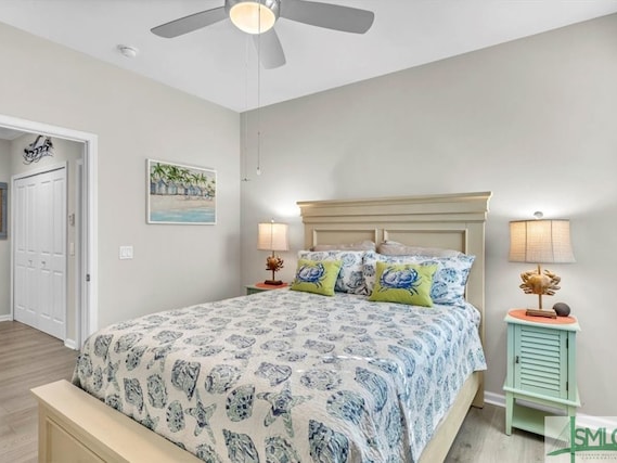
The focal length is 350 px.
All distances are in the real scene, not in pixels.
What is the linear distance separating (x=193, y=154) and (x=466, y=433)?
140 inches

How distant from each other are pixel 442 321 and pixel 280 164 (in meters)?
2.62

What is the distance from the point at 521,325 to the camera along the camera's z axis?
2.27 m

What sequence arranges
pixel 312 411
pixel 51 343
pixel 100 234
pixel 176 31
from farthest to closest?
1. pixel 51 343
2. pixel 100 234
3. pixel 176 31
4. pixel 312 411

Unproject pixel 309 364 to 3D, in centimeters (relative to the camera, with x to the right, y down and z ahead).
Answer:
(0, 52, 136)

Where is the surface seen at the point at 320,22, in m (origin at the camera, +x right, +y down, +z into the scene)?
(0.07, -1.19, 1.98)

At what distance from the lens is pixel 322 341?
64.7 inches

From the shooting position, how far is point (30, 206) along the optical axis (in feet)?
15.6

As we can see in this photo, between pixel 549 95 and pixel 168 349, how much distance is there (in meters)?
2.99

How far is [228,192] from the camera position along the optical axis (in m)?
4.26

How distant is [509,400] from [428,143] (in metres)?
2.05

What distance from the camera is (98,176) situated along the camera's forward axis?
9.99 ft

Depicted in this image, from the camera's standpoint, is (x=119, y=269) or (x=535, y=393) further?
(x=119, y=269)

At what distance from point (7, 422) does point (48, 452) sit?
1.06 metres

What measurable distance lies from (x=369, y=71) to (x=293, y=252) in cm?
200

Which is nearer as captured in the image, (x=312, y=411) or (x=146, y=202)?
(x=312, y=411)

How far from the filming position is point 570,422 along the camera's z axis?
2.19 meters

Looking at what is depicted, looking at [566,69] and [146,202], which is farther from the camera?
[146,202]

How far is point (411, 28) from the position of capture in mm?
2544

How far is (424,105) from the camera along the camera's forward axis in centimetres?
308

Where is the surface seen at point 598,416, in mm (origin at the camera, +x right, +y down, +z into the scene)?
(1971, 1262, 2372)

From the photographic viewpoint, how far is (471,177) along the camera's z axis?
2.85 m

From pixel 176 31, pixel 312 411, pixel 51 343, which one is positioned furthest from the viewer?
pixel 51 343
